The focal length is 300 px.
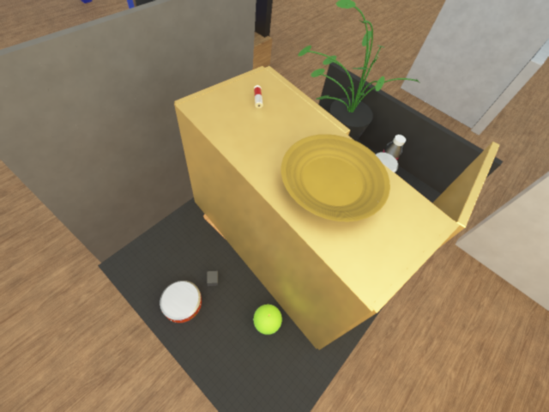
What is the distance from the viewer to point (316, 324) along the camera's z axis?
0.577 metres

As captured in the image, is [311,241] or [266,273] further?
[266,273]

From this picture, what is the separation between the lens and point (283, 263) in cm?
54.6

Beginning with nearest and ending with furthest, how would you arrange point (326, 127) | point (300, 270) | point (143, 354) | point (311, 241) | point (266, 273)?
point (311, 241)
point (300, 270)
point (326, 127)
point (266, 273)
point (143, 354)

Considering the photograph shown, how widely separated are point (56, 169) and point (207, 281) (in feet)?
1.803

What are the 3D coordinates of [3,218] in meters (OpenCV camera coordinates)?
(-1.290, 0.059, 1.448)

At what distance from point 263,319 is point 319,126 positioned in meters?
0.404

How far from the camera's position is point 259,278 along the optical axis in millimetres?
725

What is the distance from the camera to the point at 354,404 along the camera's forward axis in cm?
118.2

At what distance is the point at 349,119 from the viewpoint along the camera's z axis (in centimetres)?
90.3

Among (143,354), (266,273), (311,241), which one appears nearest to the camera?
(311,241)

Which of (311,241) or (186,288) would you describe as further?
(186,288)

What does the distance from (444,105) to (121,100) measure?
85.97 inches

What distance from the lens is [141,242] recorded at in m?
0.753

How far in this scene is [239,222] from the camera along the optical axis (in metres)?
0.622

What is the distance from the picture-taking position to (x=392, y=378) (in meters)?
1.246

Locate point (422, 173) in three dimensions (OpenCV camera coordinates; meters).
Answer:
(0.477, -0.104, 0.978)

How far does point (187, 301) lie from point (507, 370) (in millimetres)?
1448

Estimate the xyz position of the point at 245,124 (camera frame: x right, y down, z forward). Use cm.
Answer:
(-5.2, -14.9, 55.1)

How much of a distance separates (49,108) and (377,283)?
0.828 metres

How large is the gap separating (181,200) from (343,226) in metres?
1.101

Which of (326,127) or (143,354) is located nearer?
(326,127)

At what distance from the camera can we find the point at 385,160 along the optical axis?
2.750 ft
